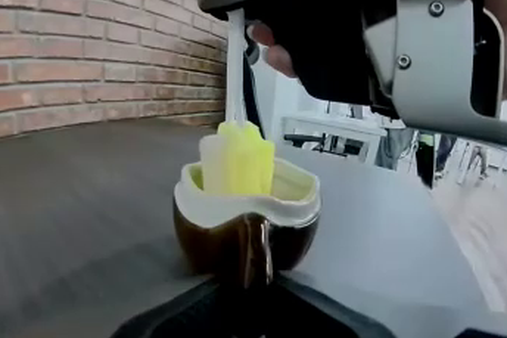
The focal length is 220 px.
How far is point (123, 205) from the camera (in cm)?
21.2
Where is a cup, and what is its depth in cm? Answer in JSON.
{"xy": [226, 244], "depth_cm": 9.3}
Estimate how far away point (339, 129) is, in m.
1.20
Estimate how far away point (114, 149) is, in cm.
37.9
